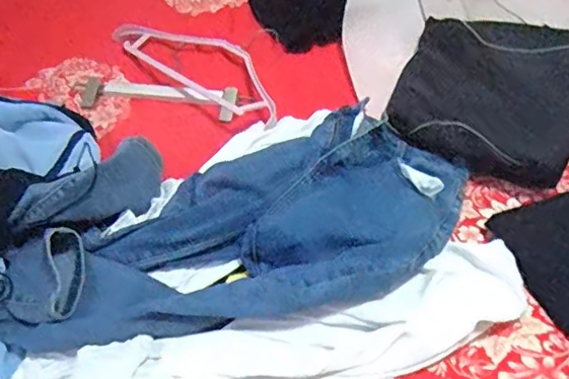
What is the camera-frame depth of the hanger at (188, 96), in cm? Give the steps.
Opposite edges: (77, 92), (270, 97)
Physical size across the view ≈ 31.8 cm
Size in the image = √((270 - 77)² + (97 - 92)²) = 193 px
Focal length ≈ 580 px
Depth = focal length · physical size / size in the image = 580 · 31.8 / 193 = 95.6 cm
